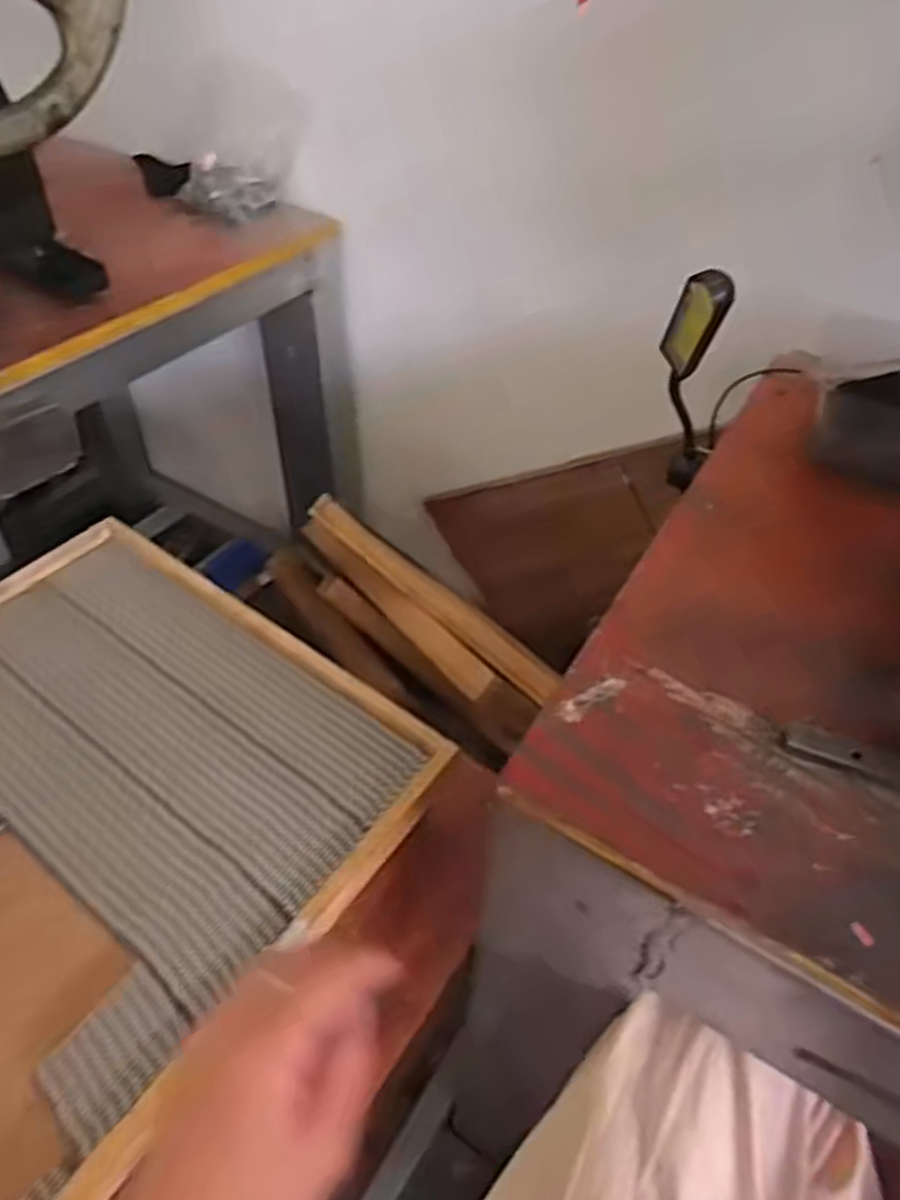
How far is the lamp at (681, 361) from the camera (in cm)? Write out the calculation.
Endpoints: (710, 269), (673, 488)
True size: about 14.0 cm
Apparent size = sqrt((710 - 673)^2 + (488 - 269)^2) = 222 px
Focal length: about 790 px
Depth = focal length * true size / apparent size = 790 * 14.0 / 222 = 49.8 cm
